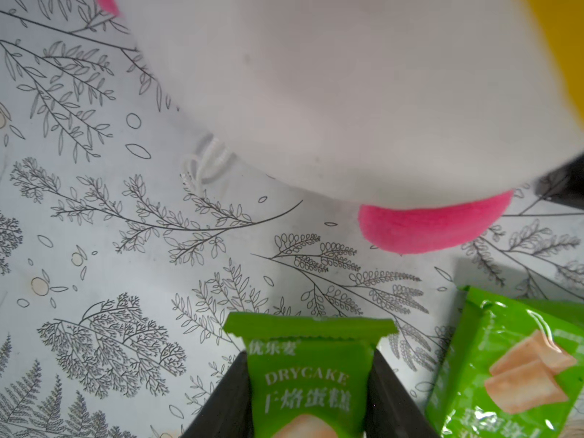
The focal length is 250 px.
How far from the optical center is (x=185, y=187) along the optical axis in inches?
4.22

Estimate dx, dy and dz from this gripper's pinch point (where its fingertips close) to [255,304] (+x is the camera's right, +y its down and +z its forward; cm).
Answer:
(-2.1, -1.5, 1.7)

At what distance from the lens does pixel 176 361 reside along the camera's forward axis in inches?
4.90

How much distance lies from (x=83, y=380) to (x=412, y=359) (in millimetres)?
169

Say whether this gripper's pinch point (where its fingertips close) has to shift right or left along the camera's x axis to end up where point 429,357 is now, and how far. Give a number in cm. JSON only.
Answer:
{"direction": "right", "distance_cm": 5.6}

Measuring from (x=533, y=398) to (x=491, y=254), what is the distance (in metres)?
0.053

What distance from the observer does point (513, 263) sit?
0.307 feet

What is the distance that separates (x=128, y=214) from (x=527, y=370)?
17.5cm

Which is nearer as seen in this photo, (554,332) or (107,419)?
(554,332)

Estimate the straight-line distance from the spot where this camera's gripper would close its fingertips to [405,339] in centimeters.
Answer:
4.7

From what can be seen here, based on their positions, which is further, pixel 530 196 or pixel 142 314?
pixel 142 314

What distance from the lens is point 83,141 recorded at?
11.1cm

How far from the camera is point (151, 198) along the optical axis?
112 mm

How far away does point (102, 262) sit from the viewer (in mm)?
122

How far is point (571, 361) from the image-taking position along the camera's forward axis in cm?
8.6

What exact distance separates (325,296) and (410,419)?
0.051m

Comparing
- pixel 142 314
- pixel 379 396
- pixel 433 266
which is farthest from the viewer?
pixel 142 314

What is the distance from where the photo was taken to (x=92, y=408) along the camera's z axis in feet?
0.452

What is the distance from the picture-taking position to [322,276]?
4.12 inches

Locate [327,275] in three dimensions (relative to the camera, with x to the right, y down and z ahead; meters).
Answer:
(0.015, 0.023, 0.104)

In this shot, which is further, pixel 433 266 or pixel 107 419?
pixel 107 419

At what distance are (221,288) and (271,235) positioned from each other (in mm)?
34

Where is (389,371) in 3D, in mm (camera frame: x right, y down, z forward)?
(31, 46, 77)

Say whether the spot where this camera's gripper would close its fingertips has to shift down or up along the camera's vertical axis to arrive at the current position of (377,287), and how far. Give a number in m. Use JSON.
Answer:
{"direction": "up", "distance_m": 0.024}

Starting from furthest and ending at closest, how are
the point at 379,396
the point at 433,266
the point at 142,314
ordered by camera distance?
the point at 142,314 > the point at 433,266 > the point at 379,396

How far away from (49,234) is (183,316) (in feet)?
0.239

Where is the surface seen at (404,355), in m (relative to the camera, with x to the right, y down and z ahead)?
(0.050, 0.057, 0.106)
